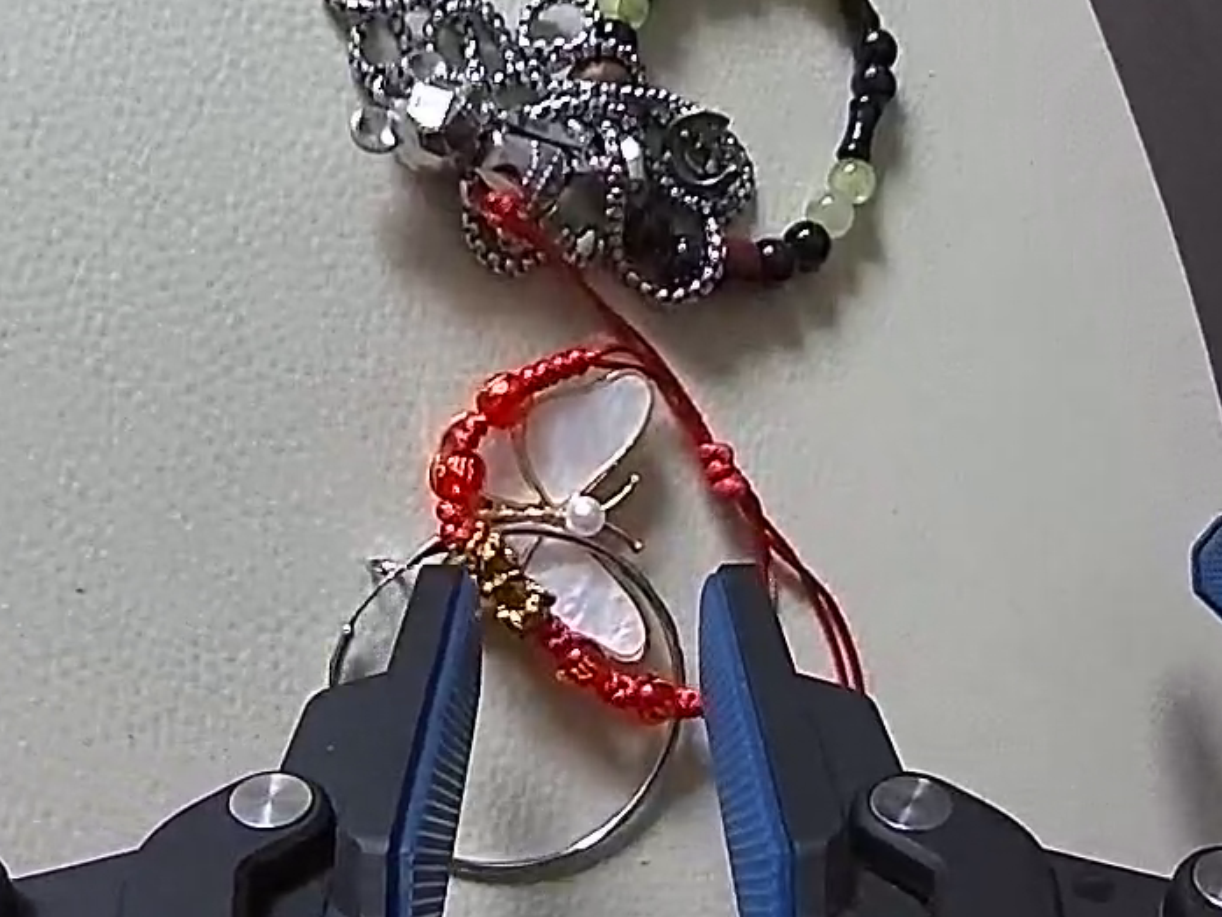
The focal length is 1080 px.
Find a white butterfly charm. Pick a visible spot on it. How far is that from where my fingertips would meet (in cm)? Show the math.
Where the fingertips would meet: pixel (580, 599), depth ≈ 13.1 cm
White butterfly charm: pixel (577, 432), depth ≈ 14.9 cm
Ahead = object depth − fingertip depth = 14.9 − 13.1 = 1.8 cm
Right of the fingertips ≈ 0.0 cm
Down from the fingertips ≈ -1.9 cm
Total distance = √(ahead² + right² + down²) = √(1.8² + 0.0² + (-1.9)²) = 2.6 cm
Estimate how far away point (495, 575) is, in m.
0.137
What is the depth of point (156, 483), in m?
0.127
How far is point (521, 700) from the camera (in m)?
0.141
